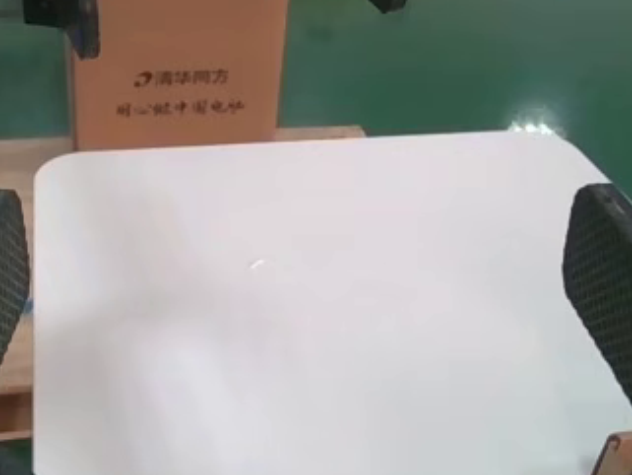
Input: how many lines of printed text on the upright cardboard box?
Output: Two lines
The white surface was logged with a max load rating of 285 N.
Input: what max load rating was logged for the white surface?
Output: The logged max load rating is 285 N.
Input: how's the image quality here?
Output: It's a bit soft and low-res, with bright lighting and a glare spot on the green floor.
Input: Does the brown carton @ [178, 60] lie farther from the camera than the point at [568, 472]?
Output: yes
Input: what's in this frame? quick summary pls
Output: A mostly bare white surface with rounded corners sits between dark textured gripper fingers, with a brown cardboard box printed with Chinese text and a green floor behind it.
